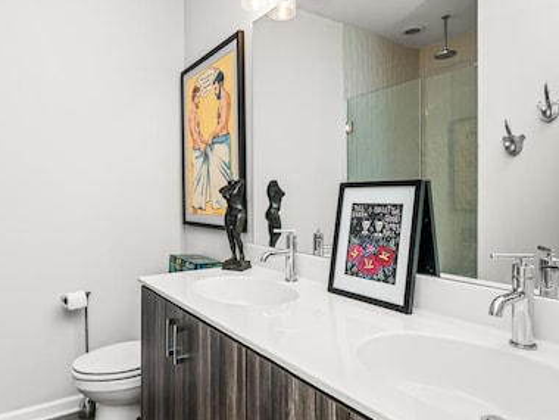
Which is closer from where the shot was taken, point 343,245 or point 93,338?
point 343,245

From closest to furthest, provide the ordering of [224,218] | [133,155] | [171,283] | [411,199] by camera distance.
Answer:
[411,199]
[171,283]
[224,218]
[133,155]

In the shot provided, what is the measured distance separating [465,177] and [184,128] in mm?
1732

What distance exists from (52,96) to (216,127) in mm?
887

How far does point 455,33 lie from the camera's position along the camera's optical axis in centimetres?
117

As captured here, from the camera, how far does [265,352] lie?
0.90 meters

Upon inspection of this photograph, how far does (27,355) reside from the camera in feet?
6.43

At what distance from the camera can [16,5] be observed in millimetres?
1901

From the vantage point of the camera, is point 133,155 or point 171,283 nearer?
point 171,283

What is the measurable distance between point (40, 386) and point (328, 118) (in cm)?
196

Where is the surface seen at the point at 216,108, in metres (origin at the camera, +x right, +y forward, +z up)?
(-0.34, 2.12, 0.54)

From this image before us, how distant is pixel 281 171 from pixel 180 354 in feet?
2.89

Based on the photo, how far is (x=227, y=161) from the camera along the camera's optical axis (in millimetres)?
2061

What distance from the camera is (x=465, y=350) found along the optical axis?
3.17 ft

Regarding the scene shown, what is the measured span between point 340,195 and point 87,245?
1.46 meters

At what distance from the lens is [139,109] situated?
7.61 feet

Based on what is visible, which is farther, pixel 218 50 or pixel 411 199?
pixel 218 50

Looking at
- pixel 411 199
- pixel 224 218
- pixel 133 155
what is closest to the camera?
pixel 411 199

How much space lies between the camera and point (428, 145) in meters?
1.23

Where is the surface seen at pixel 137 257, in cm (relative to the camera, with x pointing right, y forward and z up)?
(-85, 233, -28)

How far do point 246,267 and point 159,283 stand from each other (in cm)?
41

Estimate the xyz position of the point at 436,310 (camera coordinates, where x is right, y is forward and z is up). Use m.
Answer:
(0.42, 1.18, -0.27)

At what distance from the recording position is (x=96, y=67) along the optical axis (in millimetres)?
2158
